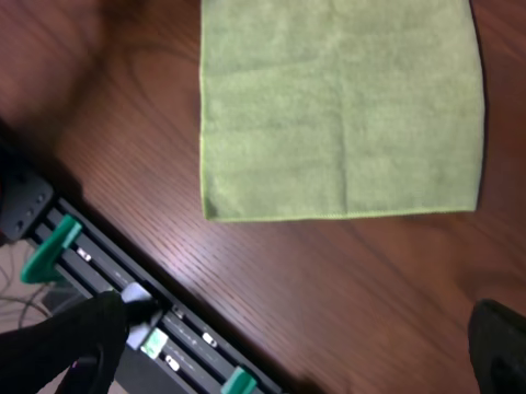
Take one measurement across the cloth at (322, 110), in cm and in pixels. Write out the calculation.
True span ≈ 28.7 cm
Edge pixels: (202, 110), (483, 110)
Apparent span = 483 − 202 = 281 px
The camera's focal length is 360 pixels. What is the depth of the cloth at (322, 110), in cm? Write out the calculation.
Distance = focal length × true span ÷ apparent span = 360 × 28.7 ÷ 281 = 36.8 cm
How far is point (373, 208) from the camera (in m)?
0.346
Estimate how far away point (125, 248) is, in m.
0.375
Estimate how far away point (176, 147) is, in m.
0.385
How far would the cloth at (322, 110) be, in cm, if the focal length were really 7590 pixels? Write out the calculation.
Distance = focal length × true span ÷ apparent span = 7590 × 28.7 ÷ 281 = 775.2 cm
